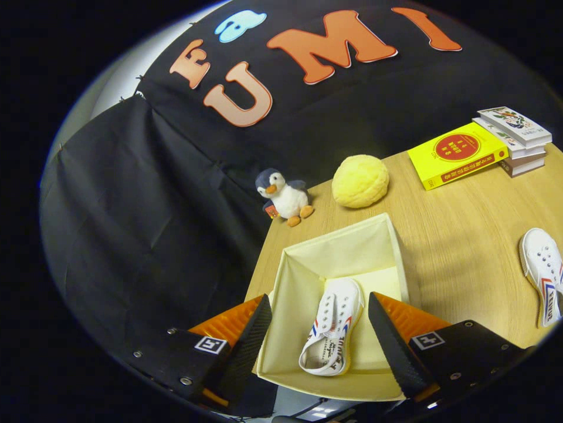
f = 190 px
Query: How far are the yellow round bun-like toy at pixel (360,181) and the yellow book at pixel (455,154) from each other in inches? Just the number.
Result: 10.9
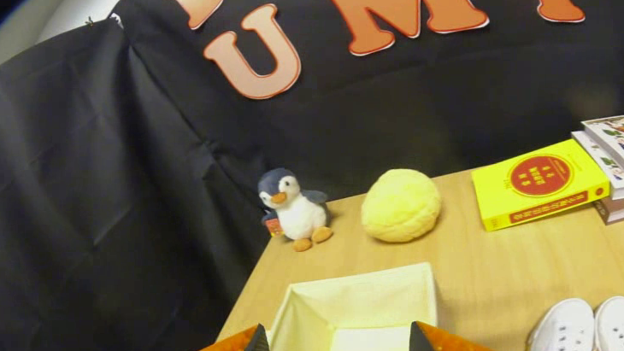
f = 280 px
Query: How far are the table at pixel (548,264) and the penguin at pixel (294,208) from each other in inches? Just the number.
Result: 21.9
